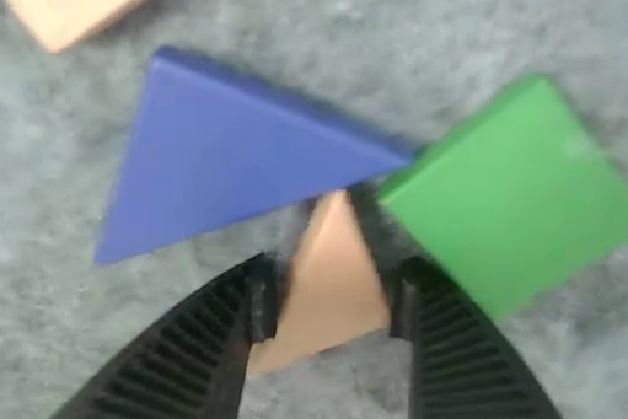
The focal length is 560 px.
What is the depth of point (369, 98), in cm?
10.4
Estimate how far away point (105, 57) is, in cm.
10.3
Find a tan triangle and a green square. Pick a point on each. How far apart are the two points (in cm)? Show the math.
Tan triangle: pixel (336, 301), depth ≈ 12.4 cm
Green square: pixel (515, 202), depth ≈ 10.9 cm
Offset across the image ≈ 4.1 cm
Depth offset = 12.4 − 10.9 = 1.5 cm
Total distance = √(offset across the image² + depth offset²) = √(4.1² + 1.5²) = 4.4 cm
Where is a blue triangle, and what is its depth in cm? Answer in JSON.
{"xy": [226, 148], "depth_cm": 10.3}
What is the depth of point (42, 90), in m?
0.106
